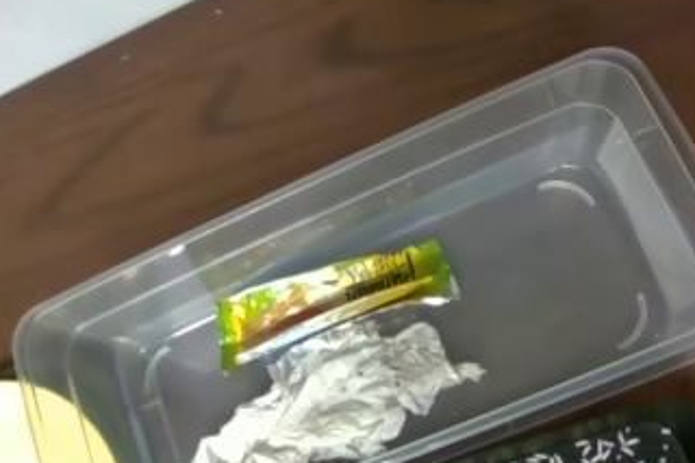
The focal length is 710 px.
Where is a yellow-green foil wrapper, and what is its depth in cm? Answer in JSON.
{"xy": [289, 307], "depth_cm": 39.8}
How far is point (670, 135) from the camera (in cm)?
28.1
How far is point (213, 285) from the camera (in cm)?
40.5
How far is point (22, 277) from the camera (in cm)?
48.2
